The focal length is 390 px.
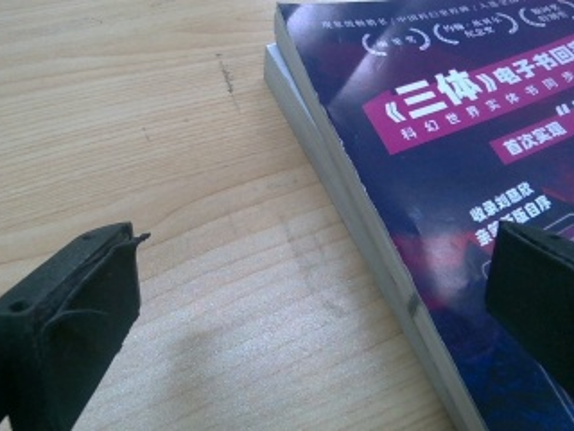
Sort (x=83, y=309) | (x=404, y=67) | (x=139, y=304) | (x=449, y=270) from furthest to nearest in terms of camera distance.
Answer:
(x=404, y=67), (x=449, y=270), (x=139, y=304), (x=83, y=309)

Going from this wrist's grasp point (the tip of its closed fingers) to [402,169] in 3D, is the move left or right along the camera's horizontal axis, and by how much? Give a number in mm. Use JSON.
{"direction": "right", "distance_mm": 33}

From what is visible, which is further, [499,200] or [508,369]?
[499,200]

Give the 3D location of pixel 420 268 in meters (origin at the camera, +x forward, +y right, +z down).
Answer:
(0.112, 0.038, 0.015)

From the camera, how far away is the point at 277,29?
0.547 ft

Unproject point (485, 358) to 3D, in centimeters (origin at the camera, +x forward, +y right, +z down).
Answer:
(10.1, 5.0, 3.6)

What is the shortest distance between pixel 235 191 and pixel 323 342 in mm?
67

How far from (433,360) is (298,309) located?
4.4 cm

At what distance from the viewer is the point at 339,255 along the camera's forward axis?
14.3 centimetres

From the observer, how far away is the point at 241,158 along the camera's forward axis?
0.163 m

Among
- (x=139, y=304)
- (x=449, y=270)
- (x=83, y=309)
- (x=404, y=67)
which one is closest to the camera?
(x=83, y=309)

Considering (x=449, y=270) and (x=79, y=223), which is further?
(x=79, y=223)

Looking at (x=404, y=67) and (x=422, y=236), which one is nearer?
(x=422, y=236)

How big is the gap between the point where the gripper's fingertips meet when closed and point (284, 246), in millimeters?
31

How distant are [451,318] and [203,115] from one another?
130mm

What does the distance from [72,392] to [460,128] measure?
0.138 metres

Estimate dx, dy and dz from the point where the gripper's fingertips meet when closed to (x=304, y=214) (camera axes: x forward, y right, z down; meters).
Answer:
(0.037, 0.002, -0.008)

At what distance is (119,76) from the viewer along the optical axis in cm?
18.6

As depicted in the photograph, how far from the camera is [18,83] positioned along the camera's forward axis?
0.181 meters

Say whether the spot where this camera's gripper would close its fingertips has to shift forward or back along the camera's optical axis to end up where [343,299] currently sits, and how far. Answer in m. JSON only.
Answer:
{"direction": "forward", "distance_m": 0.021}

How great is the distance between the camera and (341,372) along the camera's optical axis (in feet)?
0.403

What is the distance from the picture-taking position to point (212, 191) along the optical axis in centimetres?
15.5

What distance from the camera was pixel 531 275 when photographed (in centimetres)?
7.8

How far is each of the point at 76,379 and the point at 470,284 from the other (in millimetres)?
99

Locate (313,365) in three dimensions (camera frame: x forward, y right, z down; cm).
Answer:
(12.4, 0.8, 4.7)

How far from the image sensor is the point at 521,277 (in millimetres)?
81

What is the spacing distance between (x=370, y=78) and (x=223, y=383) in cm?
12.0
